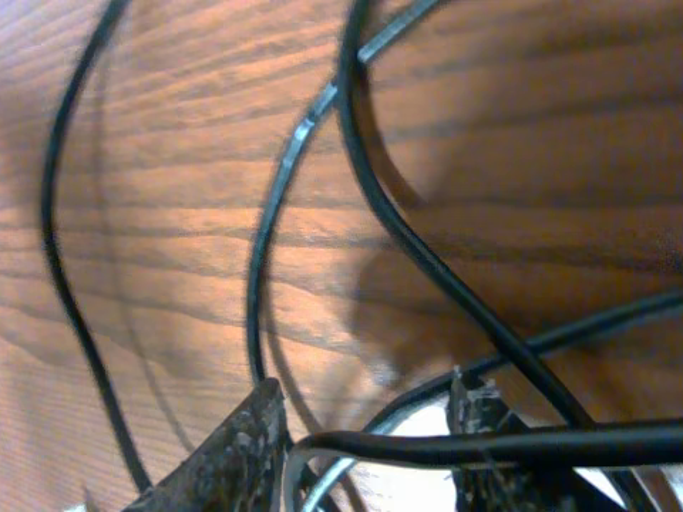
Prompt: How far does the camera sit from the spot at (299, 482) in millimetres? Roughly is fine.
Response: About 125 millimeters.

Prompt: How much further from the lens than the spot at (303, 475) is the spot at (17, 393) in millimetres? Roughly is fine.
Response: About 96 millimeters.

Prompt: Where along the depth axis is the spot at (246, 265), counting from the camera in millimetres? Roughly is fine.
Response: About 134 millimeters.

Prompt: Depth to the spot at (170, 132), please. Give it in millimetres. Roughly is fine.
Response: About 143 millimeters.

Prompt: Tell me how far into the scene the spot at (272, 30) sits, measured from the camera. Give it in millimetres. Roughly is fine.
Response: About 119 millimeters.

Prompt: I'd like the distance from the camera to the spot at (295, 78). Give it in millimetres. Roughly is fine.
Response: About 117 millimeters.

